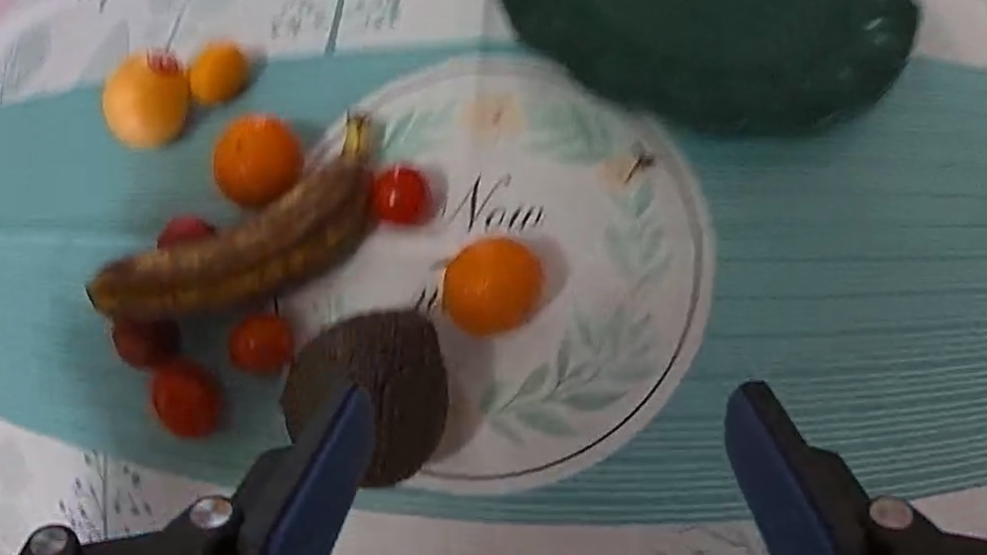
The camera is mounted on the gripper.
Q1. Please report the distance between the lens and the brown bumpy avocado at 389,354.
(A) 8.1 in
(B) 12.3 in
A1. A

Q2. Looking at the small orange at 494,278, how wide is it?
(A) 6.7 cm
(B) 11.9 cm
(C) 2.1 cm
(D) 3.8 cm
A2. D

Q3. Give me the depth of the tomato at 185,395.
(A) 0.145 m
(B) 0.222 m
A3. B

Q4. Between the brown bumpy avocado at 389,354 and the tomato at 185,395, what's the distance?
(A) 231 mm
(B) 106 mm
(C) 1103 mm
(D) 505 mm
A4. B

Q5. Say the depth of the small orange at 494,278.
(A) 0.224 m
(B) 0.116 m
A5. A

